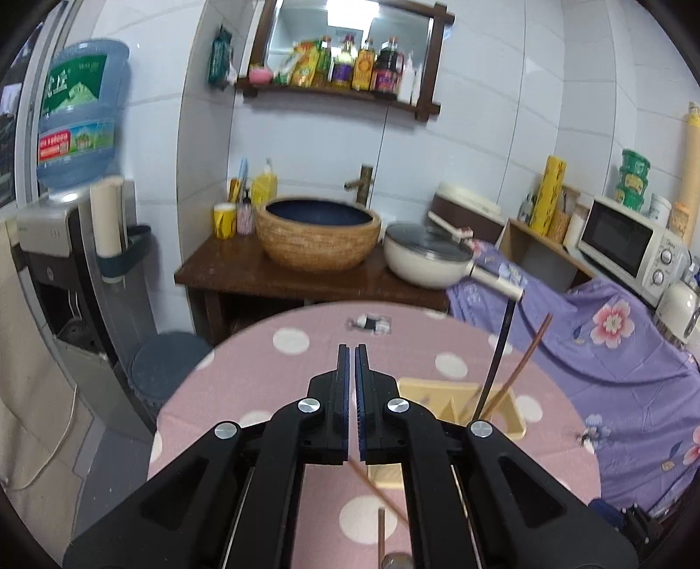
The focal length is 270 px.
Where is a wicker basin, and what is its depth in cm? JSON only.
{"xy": [305, 233], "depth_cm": 65.0}
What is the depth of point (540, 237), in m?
0.939
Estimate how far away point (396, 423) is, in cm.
7.1
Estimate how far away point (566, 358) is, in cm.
57.2
